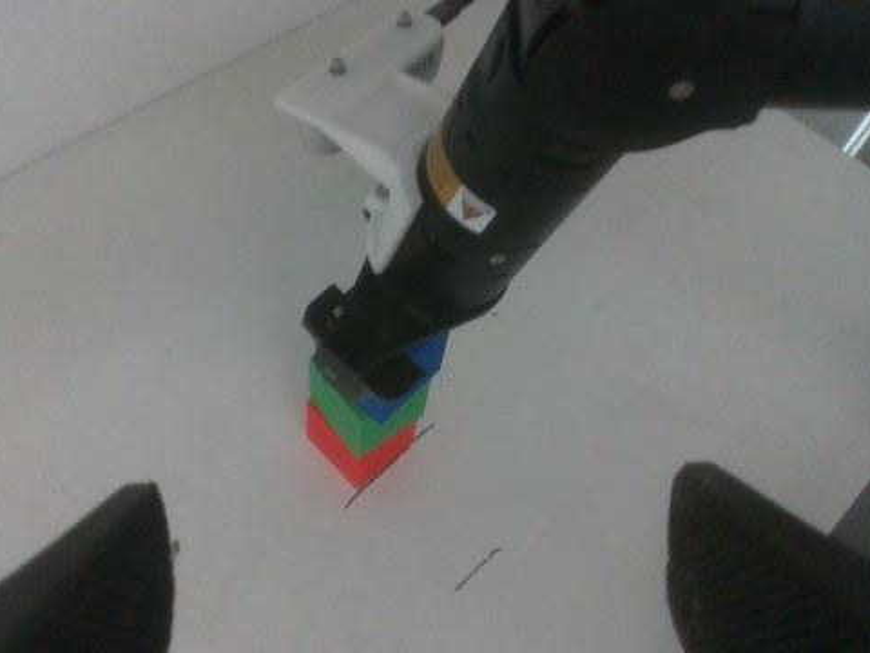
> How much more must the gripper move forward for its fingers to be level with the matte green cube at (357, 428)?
30.0 centimetres
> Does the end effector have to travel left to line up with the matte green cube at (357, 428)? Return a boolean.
true
